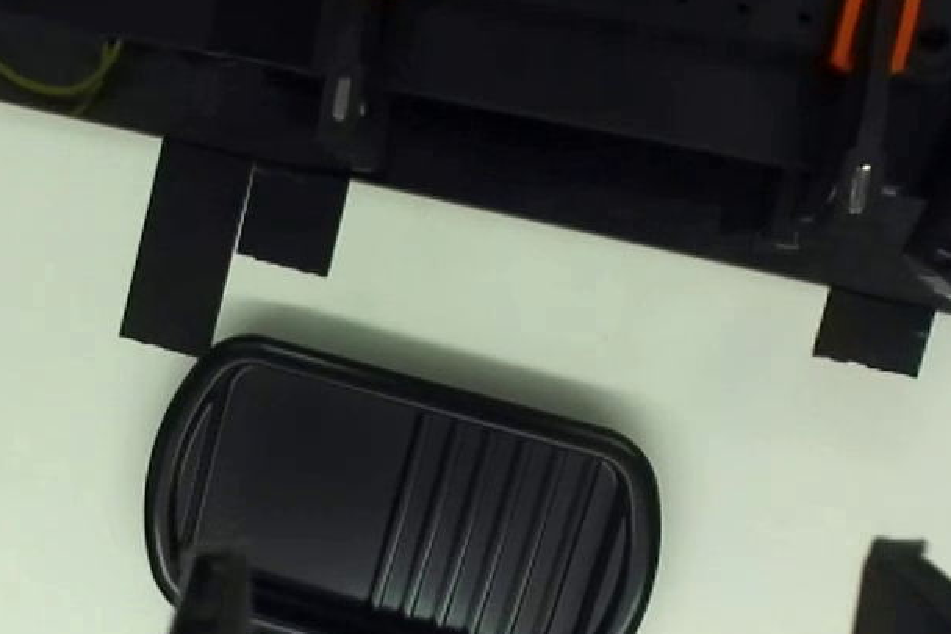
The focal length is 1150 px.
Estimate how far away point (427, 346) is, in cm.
59.0
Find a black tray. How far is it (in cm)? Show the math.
Pixel: (441, 517)
Opposite edges: (153, 457), (646, 596)
Apparent span = √((646 − 153)² + (596 − 457)²) = 512 px
Real span ≈ 26.0 cm
Distance from the camera = focal length × real span / apparent span = 1150 × 26.0 / 512 = 58.4 cm
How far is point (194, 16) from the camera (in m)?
0.555
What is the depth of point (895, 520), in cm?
56.8
